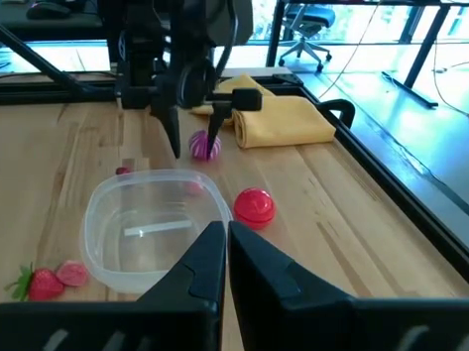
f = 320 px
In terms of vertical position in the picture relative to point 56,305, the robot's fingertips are further up.
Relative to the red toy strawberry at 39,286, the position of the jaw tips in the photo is higher.
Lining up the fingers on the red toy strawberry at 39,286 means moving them 18 centimeters left and 16 centimeters down.
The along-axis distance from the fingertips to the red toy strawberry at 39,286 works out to 18 centimeters.
